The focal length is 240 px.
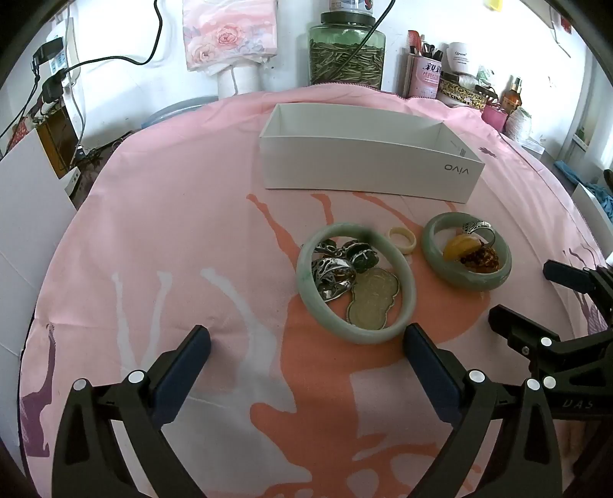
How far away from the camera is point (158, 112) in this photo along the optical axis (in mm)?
312

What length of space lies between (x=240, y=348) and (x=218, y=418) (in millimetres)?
37

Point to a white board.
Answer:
[30, 214]

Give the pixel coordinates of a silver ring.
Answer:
(476, 226)

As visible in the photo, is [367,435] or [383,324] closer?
[367,435]

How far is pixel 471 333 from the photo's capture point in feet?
0.362

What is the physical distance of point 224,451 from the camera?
75 mm

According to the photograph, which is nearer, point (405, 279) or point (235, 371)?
point (235, 371)

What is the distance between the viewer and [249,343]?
110mm

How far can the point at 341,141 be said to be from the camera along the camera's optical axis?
14.5 centimetres

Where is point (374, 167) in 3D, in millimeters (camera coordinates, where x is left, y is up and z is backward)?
(-50, 68, -159)

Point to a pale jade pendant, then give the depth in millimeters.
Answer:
(373, 302), 123 millimeters

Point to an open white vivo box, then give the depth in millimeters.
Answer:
(367, 153), 150 millimeters

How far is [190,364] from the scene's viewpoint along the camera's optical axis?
0.278ft

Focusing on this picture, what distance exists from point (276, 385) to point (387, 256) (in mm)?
96

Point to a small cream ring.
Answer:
(402, 239)

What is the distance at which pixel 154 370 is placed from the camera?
67mm

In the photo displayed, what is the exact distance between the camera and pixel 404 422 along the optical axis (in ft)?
0.275

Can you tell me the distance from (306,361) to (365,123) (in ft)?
0.741

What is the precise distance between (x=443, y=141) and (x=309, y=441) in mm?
292

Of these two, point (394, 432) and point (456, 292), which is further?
point (456, 292)

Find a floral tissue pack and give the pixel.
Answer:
[229, 34]

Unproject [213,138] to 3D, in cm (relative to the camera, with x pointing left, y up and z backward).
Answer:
(11.7, 15.2, -24.8)
